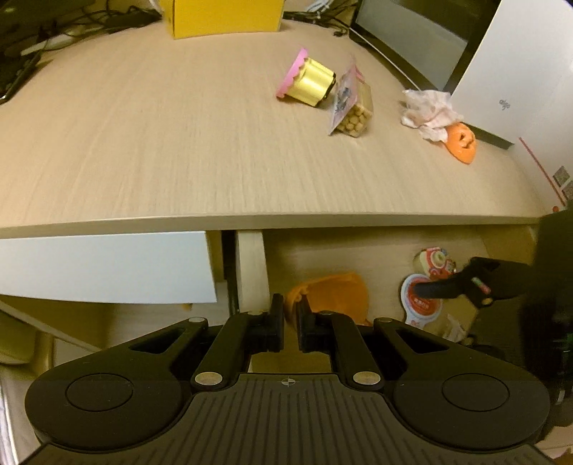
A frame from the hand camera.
- What's the z-distance of the spot at pixel (436, 137) from the camera? Answer in a sentence.
- Seen from the camera, the spot at pixel (436, 137) lies at a depth of 0.263m.
- For this image, determine the depth of the spot at pixel (211, 108). Answer in a sentence.
- The depth of the spot at pixel (211, 108) is 0.242m.
- Could you check if the spot at pixel (219, 33) is closer to the camera than 0.2m? Return a boolean.
- False
- Is the spot at pixel (189, 339) nearer to the point the photo was taken from than the spot at pixel (323, 209)? Return a boolean.
- True
